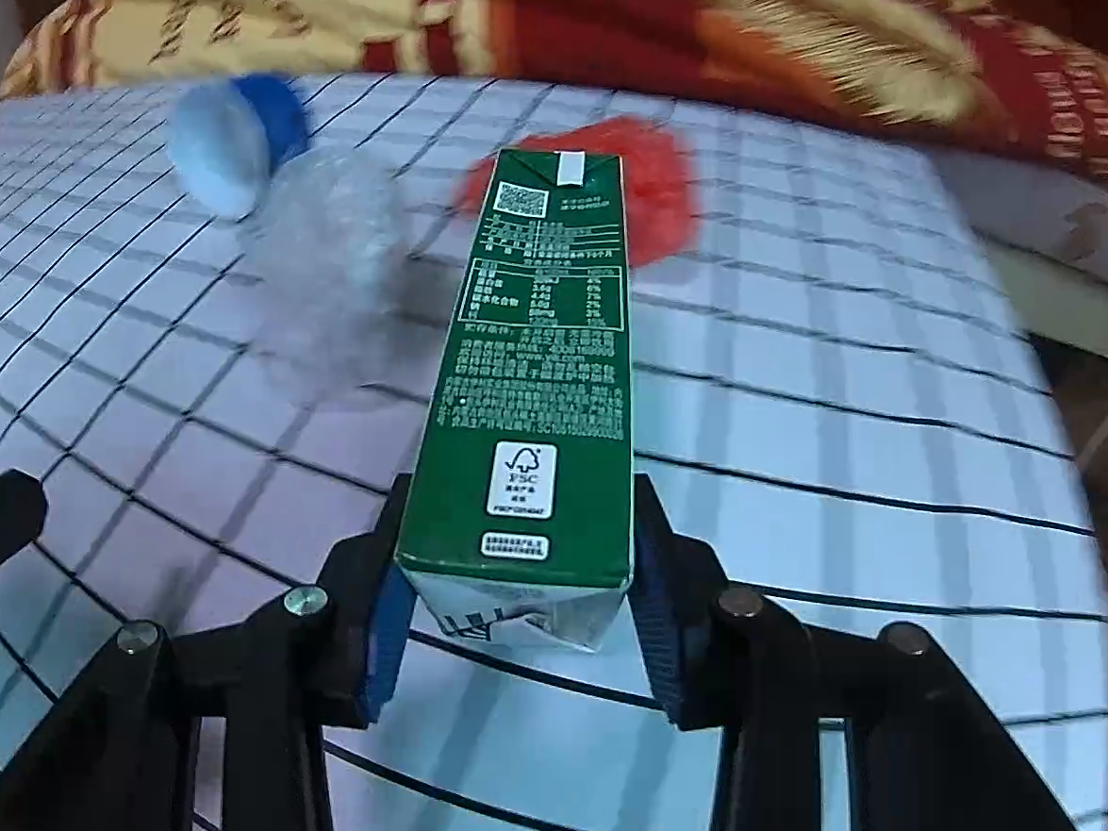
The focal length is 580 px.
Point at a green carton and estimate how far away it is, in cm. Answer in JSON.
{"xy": [541, 372], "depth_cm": 10.8}
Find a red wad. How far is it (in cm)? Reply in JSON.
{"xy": [645, 174], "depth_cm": 22.4}
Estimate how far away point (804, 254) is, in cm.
25.8
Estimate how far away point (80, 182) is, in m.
0.348
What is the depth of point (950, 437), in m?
0.175
